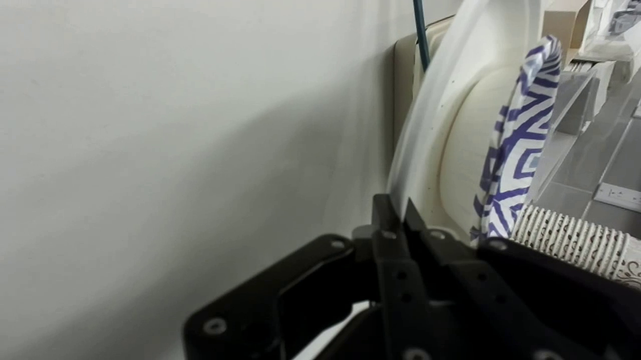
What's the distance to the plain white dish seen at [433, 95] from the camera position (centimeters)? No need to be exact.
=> The plain white dish seen at [433, 95] sits about 16 cm away.
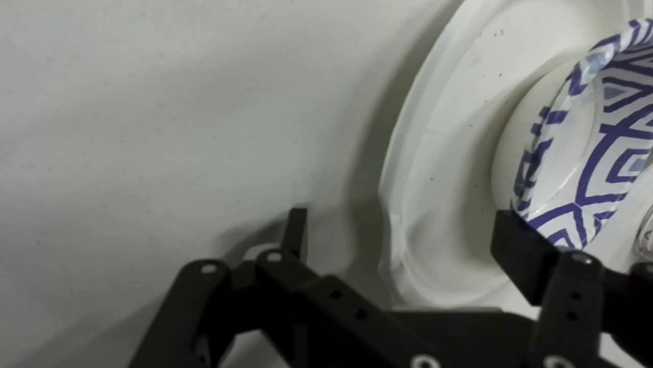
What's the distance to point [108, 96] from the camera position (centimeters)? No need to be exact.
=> Point [108, 96] sits about 10 cm away.
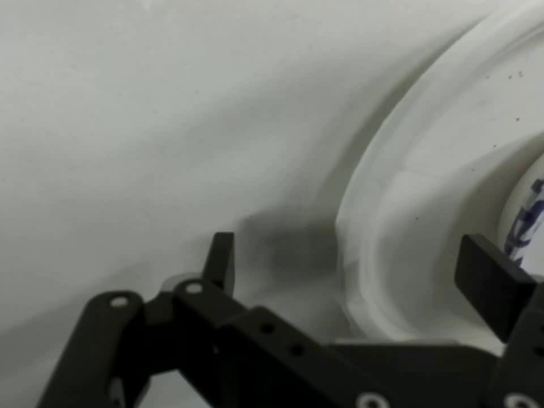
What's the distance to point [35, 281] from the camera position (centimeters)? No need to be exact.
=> Point [35, 281] sits about 18 cm away.
